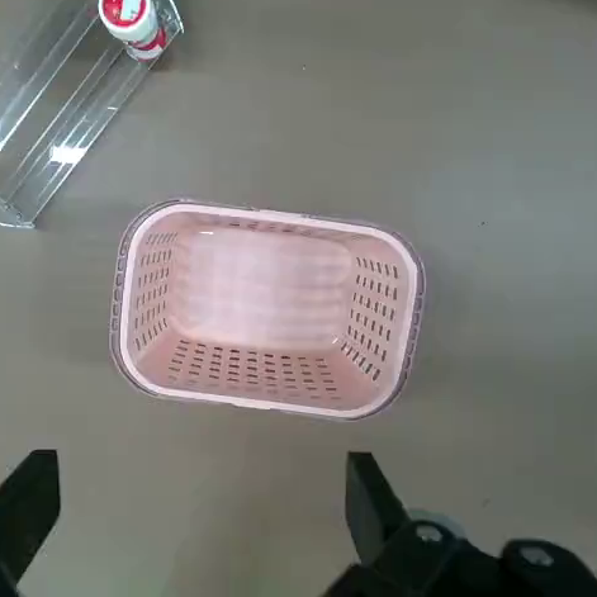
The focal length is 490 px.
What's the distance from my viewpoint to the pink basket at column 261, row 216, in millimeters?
472 millimeters
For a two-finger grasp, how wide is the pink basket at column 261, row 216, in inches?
7.8 inches
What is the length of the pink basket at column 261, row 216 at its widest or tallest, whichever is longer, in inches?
11.8 inches
